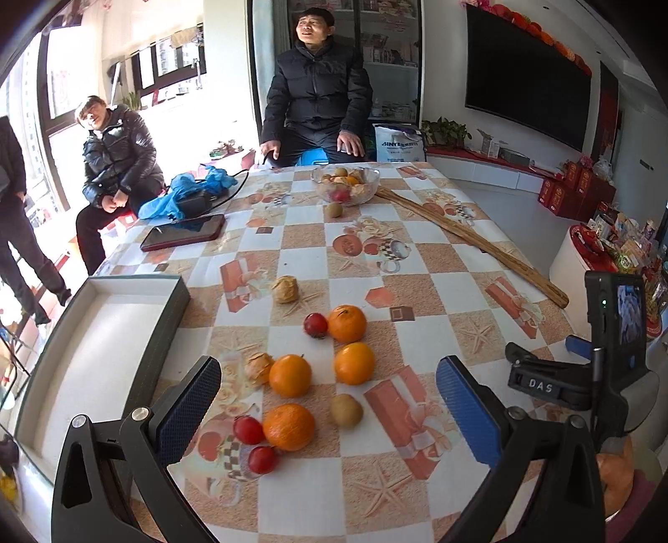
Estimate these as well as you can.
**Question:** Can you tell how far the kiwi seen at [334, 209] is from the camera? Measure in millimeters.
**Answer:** roughly 399 millimeters

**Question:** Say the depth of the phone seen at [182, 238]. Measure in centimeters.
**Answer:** roughly 37.6 centimeters

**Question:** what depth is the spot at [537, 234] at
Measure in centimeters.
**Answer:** roughly 138.5 centimeters

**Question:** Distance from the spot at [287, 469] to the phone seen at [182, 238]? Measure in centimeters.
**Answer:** roughly 37.6 centimeters

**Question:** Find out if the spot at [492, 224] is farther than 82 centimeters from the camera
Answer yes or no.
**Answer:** no

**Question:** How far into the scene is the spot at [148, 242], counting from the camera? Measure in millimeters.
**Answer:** roughly 375 millimeters

